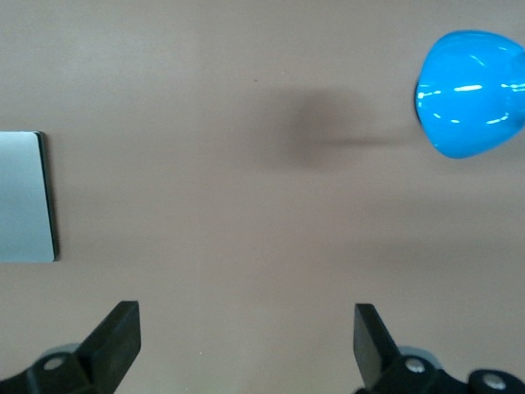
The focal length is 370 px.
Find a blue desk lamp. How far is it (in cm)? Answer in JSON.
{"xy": [469, 94], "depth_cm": 30.0}
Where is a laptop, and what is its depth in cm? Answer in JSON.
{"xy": [8, 197], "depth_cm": 56.8}
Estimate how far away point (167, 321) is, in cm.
61.6
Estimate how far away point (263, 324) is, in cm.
61.7
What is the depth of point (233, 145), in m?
0.561
